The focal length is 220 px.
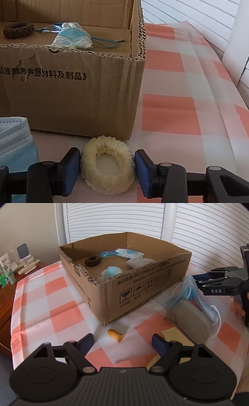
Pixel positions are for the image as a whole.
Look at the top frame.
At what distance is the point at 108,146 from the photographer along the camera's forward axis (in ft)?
0.465

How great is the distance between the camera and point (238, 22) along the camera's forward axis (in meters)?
0.303

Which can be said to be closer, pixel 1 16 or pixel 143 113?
pixel 143 113

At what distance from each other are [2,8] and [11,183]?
36.9cm

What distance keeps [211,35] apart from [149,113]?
0.970 ft

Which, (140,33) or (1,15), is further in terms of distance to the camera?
(1,15)

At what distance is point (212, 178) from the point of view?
0.082 m

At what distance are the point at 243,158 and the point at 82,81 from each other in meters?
0.153

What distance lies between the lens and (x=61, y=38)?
0.250 metres

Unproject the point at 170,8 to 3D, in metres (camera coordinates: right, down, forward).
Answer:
(0.124, -0.246, 0.548)

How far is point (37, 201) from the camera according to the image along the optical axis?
0.063 m

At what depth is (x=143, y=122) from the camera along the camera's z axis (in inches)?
8.00

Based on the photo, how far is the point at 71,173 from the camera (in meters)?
0.105

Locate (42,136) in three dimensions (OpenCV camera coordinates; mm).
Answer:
(-69, 29, 177)

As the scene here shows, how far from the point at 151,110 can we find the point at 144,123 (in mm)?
21

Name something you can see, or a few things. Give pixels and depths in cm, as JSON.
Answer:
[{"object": "cream scrunchie", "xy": [106, 173], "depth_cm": 13.3}, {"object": "cardboard box", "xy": [55, 83], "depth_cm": 14.5}]

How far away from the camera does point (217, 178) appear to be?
81mm

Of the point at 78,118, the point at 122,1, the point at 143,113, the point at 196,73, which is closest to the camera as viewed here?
the point at 78,118
